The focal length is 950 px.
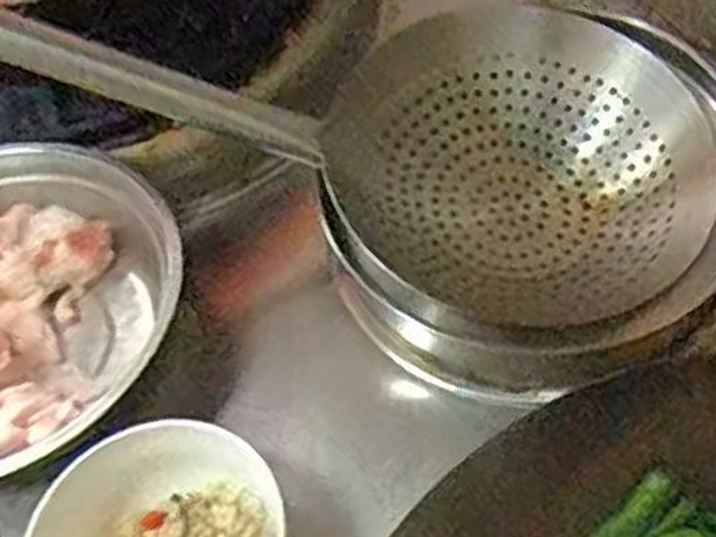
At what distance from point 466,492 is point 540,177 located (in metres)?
0.366

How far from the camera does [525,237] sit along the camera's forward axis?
724 mm

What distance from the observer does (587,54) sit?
0.734 metres

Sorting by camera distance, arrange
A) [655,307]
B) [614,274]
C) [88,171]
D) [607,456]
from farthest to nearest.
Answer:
[88,171]
[614,274]
[655,307]
[607,456]

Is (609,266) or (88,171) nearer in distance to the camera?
(609,266)

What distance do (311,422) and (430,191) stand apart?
20.2 centimetres

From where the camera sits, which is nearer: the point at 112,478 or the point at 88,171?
the point at 112,478

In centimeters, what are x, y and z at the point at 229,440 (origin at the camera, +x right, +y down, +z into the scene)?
(-7.9, 10.7, 59.7)

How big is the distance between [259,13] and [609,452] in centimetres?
50.6

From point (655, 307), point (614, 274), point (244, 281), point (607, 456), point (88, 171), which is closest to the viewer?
point (607, 456)

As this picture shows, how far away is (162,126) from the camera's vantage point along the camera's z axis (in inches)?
30.55

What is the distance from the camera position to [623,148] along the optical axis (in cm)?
72.2

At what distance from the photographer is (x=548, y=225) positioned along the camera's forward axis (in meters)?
0.725

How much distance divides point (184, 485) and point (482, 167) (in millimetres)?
333

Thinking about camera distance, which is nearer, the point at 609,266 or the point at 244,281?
the point at 609,266

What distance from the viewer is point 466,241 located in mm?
721

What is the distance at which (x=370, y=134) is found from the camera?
28.79 inches

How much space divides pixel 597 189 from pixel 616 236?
0.047 metres

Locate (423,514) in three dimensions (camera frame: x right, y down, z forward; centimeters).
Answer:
(3.1, 11.4, 43.6)

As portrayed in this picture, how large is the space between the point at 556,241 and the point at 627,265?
61mm

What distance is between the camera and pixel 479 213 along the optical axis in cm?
74.1

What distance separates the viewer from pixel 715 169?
0.651 m

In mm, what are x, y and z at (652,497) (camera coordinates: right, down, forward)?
(147, 114, 461)
